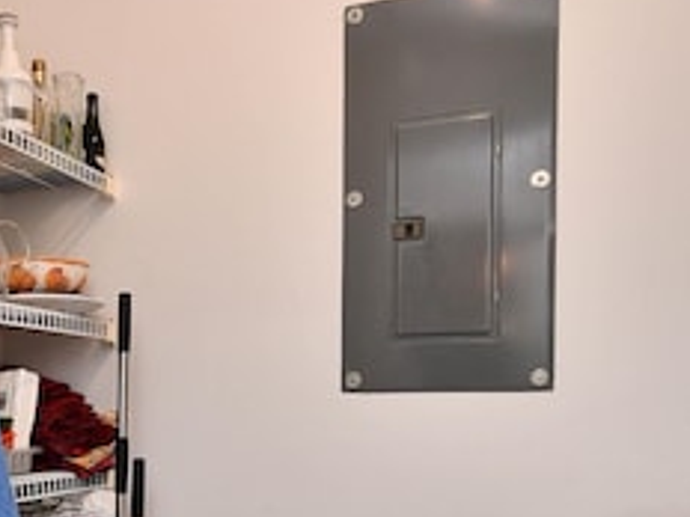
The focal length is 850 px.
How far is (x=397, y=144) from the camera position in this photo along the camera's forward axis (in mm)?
2013

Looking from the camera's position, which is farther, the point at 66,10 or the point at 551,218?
the point at 66,10

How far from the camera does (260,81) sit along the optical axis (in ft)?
6.91

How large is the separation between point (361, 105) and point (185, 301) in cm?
60

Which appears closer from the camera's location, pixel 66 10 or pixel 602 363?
pixel 602 363

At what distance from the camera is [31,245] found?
2.17 metres

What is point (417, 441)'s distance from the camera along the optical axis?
1896 mm

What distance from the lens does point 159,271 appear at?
6.85 feet

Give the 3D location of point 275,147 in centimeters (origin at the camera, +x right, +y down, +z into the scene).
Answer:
(-18, -25, 207)

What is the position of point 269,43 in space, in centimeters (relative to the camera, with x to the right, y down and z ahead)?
(-20, -49, 212)

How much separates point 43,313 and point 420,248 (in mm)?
836

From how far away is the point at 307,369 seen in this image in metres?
1.97

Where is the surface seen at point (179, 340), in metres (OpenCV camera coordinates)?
(-0.41, 0.20, 2.05)

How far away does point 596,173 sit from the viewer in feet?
6.26

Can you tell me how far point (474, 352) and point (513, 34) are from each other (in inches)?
26.5

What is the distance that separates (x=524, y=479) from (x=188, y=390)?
31.0 inches

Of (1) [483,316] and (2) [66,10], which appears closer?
(1) [483,316]

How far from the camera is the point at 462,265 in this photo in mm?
1936

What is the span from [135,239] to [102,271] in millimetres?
121

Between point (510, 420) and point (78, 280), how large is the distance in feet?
3.29

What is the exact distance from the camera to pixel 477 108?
199cm
